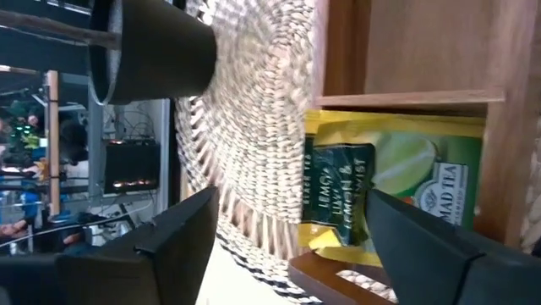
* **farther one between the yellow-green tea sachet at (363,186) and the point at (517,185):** the yellow-green tea sachet at (363,186)
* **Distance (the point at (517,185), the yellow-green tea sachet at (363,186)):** 49 mm
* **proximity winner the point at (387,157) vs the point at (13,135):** the point at (387,157)
